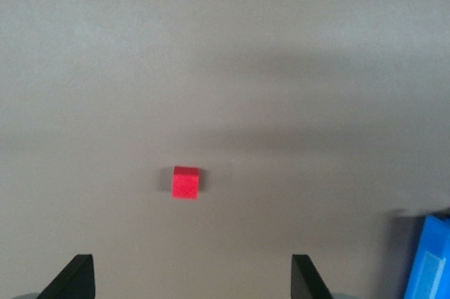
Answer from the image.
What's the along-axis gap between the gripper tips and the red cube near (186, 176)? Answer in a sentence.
In the gripper's forward direction, the gap from the tips to the red cube near (186, 176) measures 293 millimeters.
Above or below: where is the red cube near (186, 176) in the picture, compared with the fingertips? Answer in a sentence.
In the picture, the red cube near (186, 176) is above the fingertips.
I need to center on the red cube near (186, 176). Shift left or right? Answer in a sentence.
Horizontally, the red cube near (186, 176) is offset from the gripper to the left.
